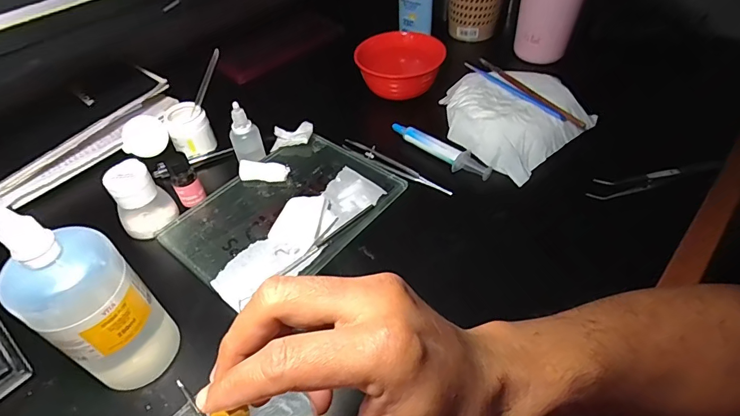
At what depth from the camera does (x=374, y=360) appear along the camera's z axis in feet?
0.527

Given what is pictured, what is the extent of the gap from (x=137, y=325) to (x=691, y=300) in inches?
13.64

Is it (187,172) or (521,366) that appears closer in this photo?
(521,366)

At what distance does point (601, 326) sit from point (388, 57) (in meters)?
0.417

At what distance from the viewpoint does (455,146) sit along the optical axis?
0.454m

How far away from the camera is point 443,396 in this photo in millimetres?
172

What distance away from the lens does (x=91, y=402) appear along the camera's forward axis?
305mm

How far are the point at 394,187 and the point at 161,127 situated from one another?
0.849 feet

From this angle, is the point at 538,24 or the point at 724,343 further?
the point at 538,24

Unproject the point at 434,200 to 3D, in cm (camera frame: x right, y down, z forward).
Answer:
(6.6, -0.8, 43.5)

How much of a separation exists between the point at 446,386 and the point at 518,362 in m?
0.056

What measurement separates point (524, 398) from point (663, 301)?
4.65 inches

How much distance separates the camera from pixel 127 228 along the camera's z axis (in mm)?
403

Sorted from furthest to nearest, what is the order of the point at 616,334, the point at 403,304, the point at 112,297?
the point at 112,297, the point at 616,334, the point at 403,304

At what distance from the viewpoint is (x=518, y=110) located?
1.477 feet

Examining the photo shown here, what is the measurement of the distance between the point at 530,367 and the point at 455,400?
0.176 ft

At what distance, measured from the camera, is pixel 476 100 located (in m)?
0.467

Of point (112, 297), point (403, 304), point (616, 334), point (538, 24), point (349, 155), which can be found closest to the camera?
point (403, 304)

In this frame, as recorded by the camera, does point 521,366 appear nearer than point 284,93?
Yes

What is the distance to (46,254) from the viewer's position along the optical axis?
0.232m

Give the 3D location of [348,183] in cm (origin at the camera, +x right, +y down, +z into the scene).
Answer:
(-2.1, -2.4, 42.1)

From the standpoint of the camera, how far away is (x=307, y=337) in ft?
0.552

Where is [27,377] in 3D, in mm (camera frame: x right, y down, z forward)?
(-253, 125, 314)
